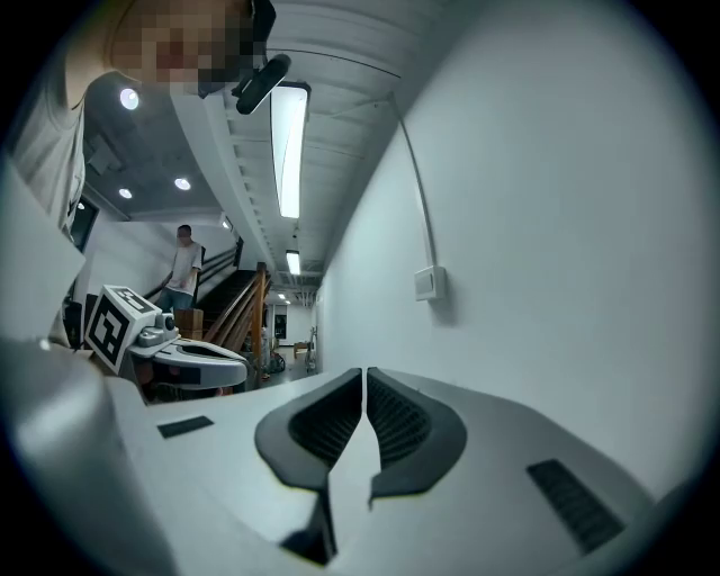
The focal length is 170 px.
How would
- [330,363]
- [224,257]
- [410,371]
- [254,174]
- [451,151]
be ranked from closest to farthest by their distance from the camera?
[451,151], [410,371], [254,174], [330,363], [224,257]

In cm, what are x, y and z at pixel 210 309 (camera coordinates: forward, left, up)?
(294.8, 326.7, -52.1)

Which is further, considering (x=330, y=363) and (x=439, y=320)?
(x=330, y=363)

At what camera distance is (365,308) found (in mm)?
1069

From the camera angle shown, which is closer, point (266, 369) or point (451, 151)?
point (451, 151)

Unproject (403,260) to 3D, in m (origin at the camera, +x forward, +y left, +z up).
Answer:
(0.666, -0.164, 0.102)

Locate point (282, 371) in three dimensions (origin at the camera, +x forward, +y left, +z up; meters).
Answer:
(3.698, 1.945, -2.110)

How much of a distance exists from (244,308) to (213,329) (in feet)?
3.54

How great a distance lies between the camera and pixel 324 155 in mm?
1273

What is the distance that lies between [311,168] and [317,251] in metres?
2.01

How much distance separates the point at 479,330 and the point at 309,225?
2513 millimetres

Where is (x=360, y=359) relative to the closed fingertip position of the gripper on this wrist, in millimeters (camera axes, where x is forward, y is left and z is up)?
(987, 5, -443)

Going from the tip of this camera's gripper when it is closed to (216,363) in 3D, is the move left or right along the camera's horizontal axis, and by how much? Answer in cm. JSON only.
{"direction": "left", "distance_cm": 14.3}

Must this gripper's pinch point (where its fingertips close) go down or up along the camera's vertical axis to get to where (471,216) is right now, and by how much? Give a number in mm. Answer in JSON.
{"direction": "up", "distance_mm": 224}

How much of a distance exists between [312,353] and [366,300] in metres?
3.78

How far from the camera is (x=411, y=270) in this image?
607mm

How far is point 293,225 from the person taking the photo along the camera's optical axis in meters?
2.37

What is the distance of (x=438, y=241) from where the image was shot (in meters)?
0.48

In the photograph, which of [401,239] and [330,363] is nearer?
[401,239]

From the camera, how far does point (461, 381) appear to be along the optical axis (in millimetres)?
353

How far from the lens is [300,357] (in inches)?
177.18

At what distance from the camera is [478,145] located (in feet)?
1.01

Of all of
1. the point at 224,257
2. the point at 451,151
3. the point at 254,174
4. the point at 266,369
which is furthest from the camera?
the point at 224,257

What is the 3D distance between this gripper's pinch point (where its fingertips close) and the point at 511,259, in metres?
0.36

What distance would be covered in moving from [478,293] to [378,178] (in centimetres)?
92.9

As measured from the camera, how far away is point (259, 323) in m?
2.87

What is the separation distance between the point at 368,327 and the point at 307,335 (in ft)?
12.44
